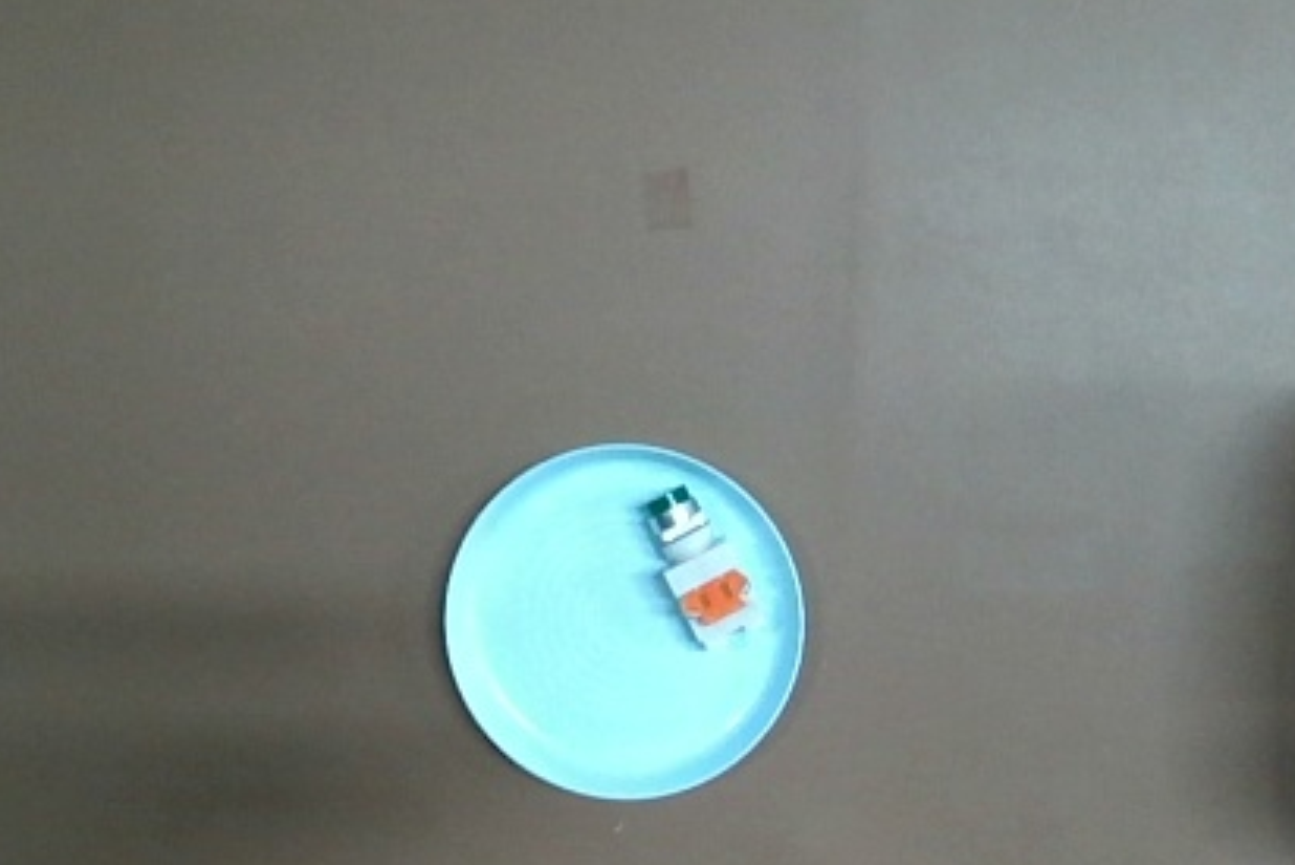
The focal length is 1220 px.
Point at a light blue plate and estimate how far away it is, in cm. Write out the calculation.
Position in the image: (579, 671)
Edge pixels: (447, 621), (803, 621)
Span in the image = 803 - 447 = 356 px
True span ≈ 18.3 cm
Depth = focal length · true span / span in the image = 1220 · 18.3 / 356 = 62.7 cm
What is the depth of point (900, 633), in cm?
62.8
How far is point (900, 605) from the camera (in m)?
0.626
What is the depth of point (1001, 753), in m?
0.632
